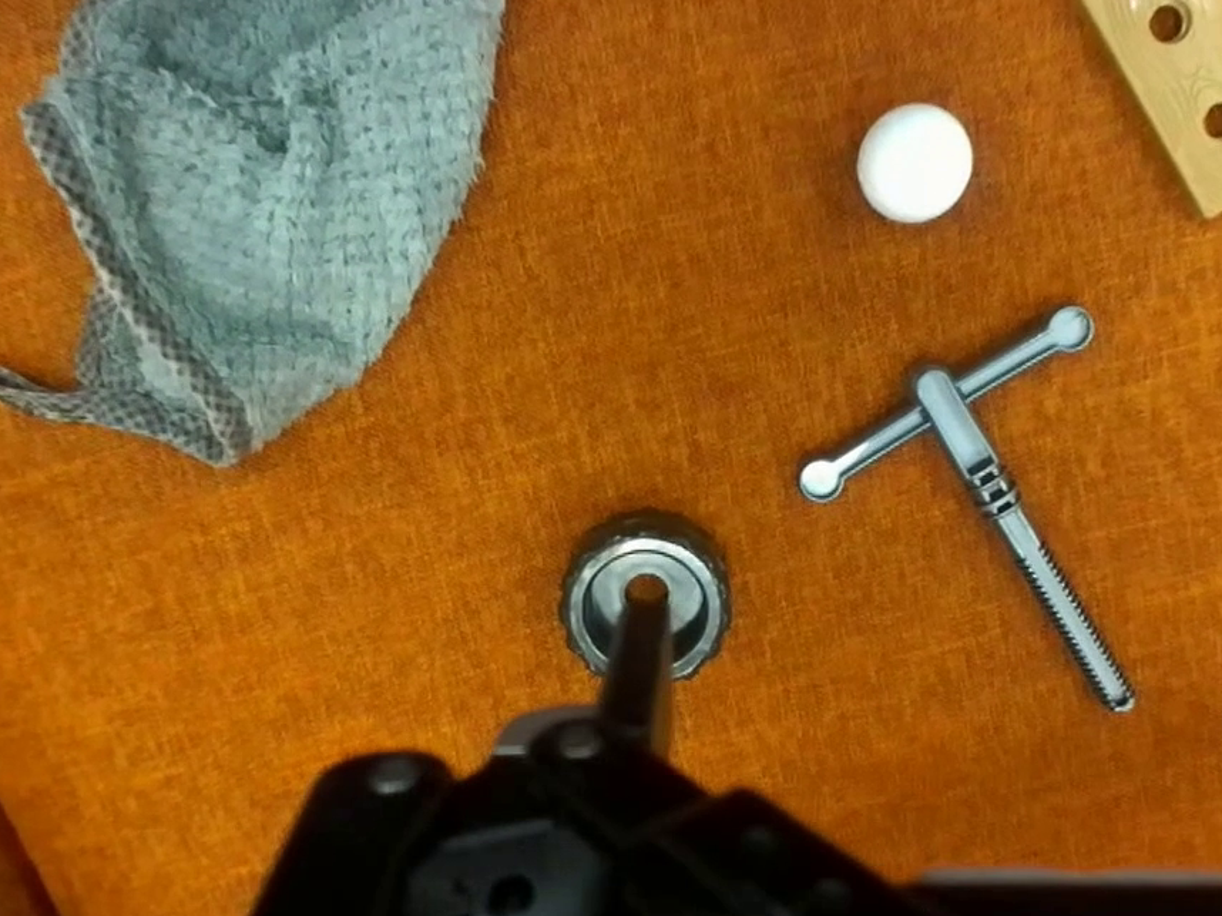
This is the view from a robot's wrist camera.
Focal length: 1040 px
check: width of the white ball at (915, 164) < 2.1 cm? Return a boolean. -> False
